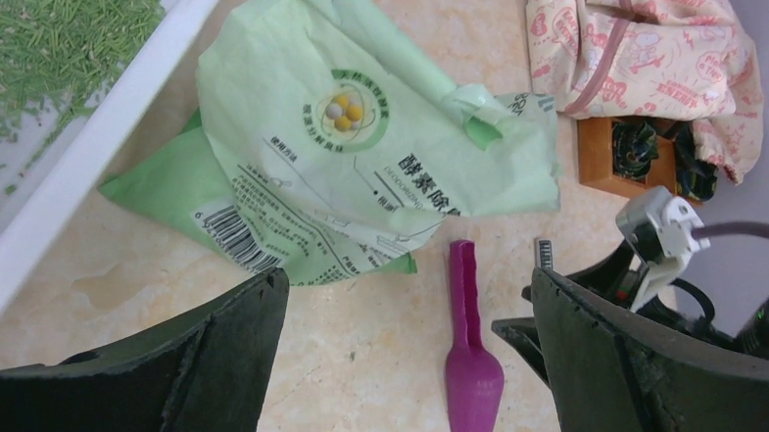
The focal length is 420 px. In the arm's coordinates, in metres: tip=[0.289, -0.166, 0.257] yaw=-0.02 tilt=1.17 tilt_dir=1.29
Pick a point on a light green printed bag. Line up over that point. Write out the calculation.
Light green printed bag: pixel (345, 148)
Where the gripper would land: (260, 303)
Offset right in the image ≈ 0.007 m
Offset up in the image ≈ 0.081 m
Image right, in the arm's axes = (cos(yaw), sin(yaw)) = (cos(-0.02), sin(-0.02)) = (1.000, -0.020)
Image up, in the arm's axes = (-sin(yaw), cos(yaw)) = (0.020, 1.000)
Move = offset right × image right + offset up × image up = 0.007 × (1.000, -0.020) + 0.081 × (0.020, 1.000) = (0.009, 0.081) m
Goal = tip + move = (0.289, -0.166) + (0.009, 0.081) = (0.298, -0.085) m
Distance to move = √(0.009² + 0.081²) = 0.081 m
Lined up to begin with (within 0.02 m)? 0.081 ≥ 0.02, so no
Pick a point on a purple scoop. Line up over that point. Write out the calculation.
Purple scoop: pixel (475, 380)
Where the gripper would land: (260, 303)
Offset right in the image ≈ 0.207 m
Offset up in the image ≈ -0.073 m
Image right, in the arm's axes = (cos(yaw), sin(yaw)) = (cos(-0.02), sin(-0.02)) = (1.000, -0.020)
Image up, in the arm's axes = (-sin(yaw), cos(yaw)) = (0.020, 1.000)
Move = offset right × image right + offset up × image up = 0.207 × (1.000, -0.020) + (-0.073) × (0.020, 1.000) = (0.206, -0.077) m
Goal = tip + move = (0.289, -0.166) + (0.206, -0.077) = (0.495, -0.243) m
Distance to move = √(0.206² + (-0.077)²) = 0.220 m
Lined up to begin with (within 0.02 m)? 0.220 ≥ 0.02, so no
